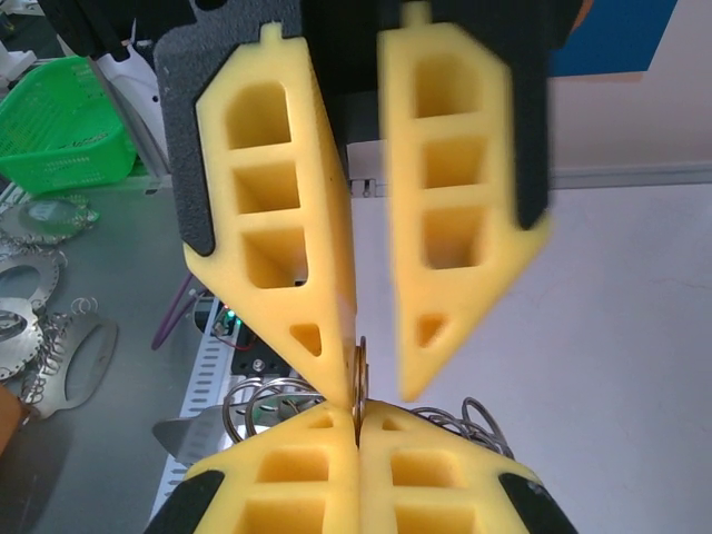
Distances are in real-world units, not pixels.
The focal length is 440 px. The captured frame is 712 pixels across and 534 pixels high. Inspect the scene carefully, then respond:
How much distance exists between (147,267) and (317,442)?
2.091 feet

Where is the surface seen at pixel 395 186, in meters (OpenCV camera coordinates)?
(0.007, -0.013, 0.070)

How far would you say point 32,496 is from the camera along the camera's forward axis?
17.51 inches

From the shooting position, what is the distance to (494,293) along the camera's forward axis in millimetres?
72

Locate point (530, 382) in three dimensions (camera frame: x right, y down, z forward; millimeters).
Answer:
(194, 126, 478)

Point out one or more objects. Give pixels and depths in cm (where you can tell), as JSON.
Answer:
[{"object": "green basket", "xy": [61, 111], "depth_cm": 92.3}, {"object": "thin tan-gold key", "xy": [359, 373]}]

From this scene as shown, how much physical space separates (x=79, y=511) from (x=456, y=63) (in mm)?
540

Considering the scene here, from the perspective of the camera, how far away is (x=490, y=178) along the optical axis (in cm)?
6.9

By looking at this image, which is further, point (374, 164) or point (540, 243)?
point (374, 164)

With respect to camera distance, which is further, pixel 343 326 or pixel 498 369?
pixel 498 369

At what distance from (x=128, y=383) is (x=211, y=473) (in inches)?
20.89

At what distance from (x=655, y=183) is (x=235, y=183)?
0.799 m

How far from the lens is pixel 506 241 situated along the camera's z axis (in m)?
0.070

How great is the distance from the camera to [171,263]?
0.638m

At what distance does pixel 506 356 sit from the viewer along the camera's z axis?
50.0cm

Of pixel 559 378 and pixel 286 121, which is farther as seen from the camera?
pixel 559 378

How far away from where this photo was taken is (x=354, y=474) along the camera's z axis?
0.207 feet

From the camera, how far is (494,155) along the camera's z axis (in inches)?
2.70
